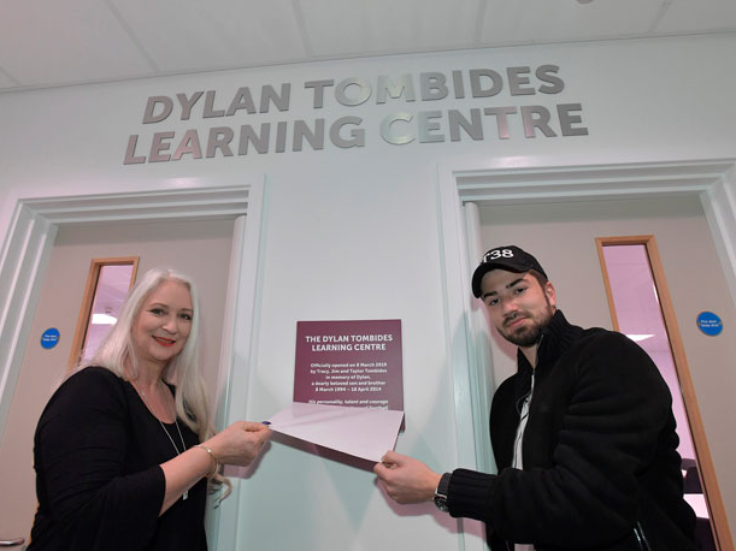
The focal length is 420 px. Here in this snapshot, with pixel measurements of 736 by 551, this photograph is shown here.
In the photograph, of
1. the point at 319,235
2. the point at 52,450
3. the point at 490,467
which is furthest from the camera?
the point at 319,235

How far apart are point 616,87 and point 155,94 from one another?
2.22 meters

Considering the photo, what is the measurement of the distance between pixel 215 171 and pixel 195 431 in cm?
113

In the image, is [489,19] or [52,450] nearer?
[52,450]

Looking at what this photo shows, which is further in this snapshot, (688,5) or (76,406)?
(688,5)

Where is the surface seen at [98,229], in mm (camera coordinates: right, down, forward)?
(-1327, -228, 2041)

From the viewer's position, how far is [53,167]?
79.1 inches

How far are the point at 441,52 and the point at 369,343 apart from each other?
1.47m

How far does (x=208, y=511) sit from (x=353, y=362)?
743 millimetres

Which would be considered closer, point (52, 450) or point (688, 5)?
point (52, 450)

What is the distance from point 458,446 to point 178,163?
5.63 feet

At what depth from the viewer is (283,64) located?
82.5 inches

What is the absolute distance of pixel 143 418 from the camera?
3.78 ft

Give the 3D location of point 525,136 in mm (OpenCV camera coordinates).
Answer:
(694, -612, 1853)

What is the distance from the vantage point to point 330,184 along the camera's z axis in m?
1.84

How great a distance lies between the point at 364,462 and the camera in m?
1.46

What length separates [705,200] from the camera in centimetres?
184

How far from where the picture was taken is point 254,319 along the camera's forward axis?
1.65 metres

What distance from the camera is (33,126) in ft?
6.93

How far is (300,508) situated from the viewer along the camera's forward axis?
1.46m

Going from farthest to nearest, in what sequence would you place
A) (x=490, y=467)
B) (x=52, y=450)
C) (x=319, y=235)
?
1. (x=319, y=235)
2. (x=490, y=467)
3. (x=52, y=450)

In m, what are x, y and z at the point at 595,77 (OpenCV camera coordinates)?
(1.05, -0.92, 1.95)

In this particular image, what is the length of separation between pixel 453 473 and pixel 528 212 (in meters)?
1.21
